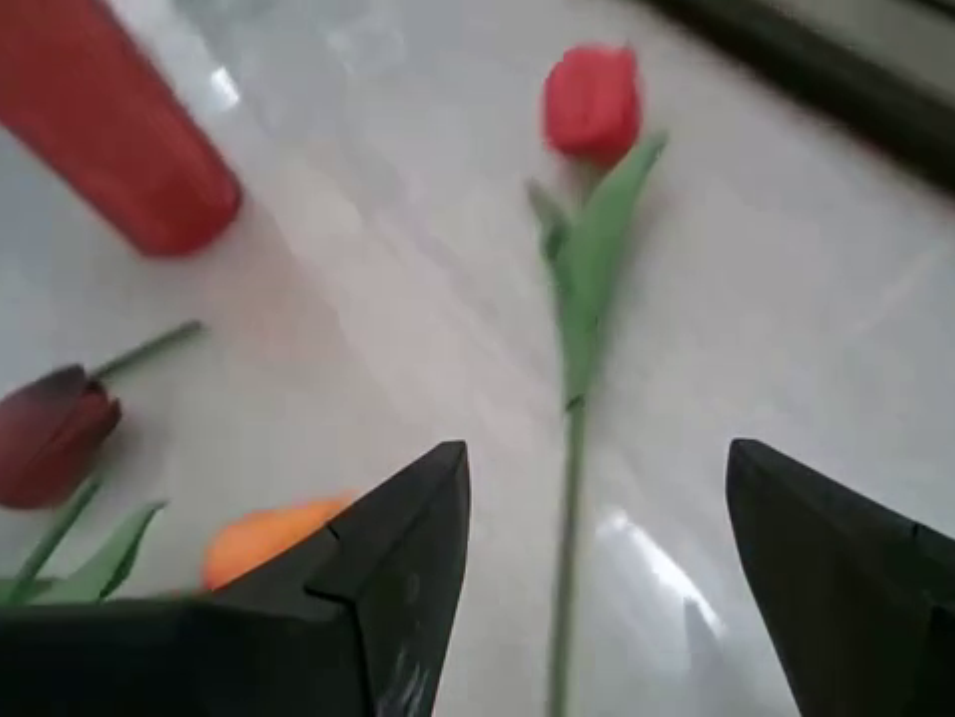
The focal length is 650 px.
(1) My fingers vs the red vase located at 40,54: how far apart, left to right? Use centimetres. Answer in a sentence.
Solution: Centering the tool tip on the red vase located at 40,54 calls for a sideways translation of 16.1cm to the left.
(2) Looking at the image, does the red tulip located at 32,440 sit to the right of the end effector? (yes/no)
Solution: No
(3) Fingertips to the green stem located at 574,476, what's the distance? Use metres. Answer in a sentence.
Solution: Right now, the green stem located at 574,476 is 0.088m from the gripper tips.
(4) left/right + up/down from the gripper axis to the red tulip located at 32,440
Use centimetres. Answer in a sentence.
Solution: In gripper coordinates, pointing the fingers straight at the red tulip located at 32,440 calls for a shift of 17.3cm to the left and 3.9cm down.
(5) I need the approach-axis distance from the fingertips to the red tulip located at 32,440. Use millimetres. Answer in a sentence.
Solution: The forward offset of the red tulip located at 32,440 from the gripper's fingertips along the tool axis is 85mm.
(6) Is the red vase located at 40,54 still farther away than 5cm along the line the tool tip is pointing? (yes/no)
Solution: Yes
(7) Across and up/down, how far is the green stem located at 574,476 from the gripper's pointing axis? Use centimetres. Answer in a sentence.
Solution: To center the green stem located at 574,476 on the tool axis, the gripper moves 0.1cm to the left and 4.5cm down.
